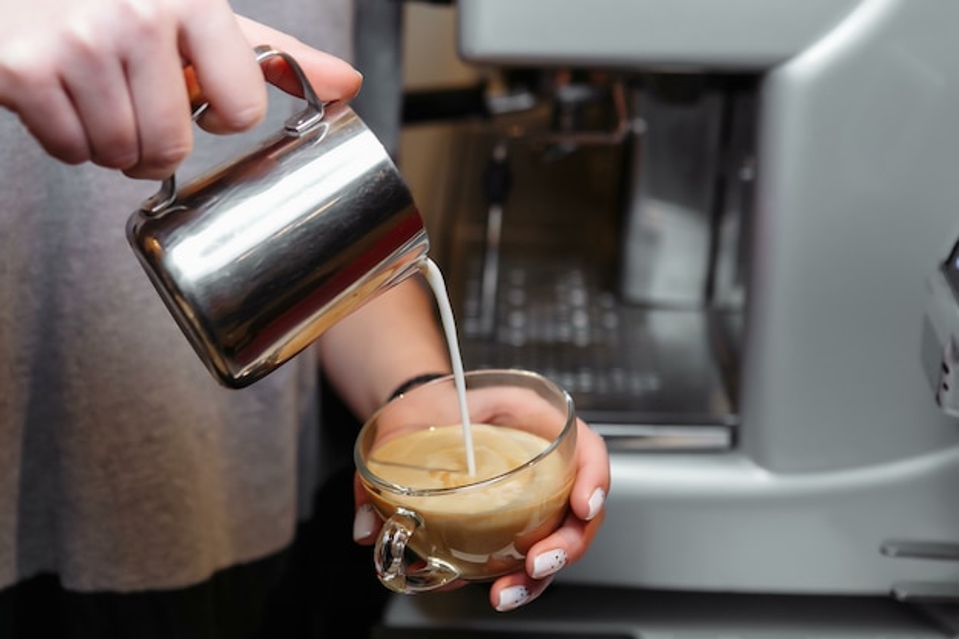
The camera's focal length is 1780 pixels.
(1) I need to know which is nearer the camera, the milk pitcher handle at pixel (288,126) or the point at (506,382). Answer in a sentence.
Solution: Between the milk pitcher handle at pixel (288,126) and the point at (506,382), the one more in the foreground is the milk pitcher handle at pixel (288,126).
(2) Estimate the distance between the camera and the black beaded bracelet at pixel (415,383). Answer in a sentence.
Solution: The image puts the black beaded bracelet at pixel (415,383) at a depth of 86 centimeters.
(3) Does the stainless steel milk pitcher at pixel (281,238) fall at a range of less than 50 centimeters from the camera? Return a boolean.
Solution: false
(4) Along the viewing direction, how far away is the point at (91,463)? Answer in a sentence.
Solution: The point at (91,463) is at a depth of 89 centimeters.
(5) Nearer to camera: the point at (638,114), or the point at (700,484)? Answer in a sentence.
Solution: Between the point at (638,114) and the point at (700,484), the one closer to the camera is the point at (700,484).
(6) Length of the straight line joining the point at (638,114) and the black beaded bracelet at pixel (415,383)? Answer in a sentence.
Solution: Measured point to point, the point at (638,114) and the black beaded bracelet at pixel (415,383) are 25 centimeters apart.
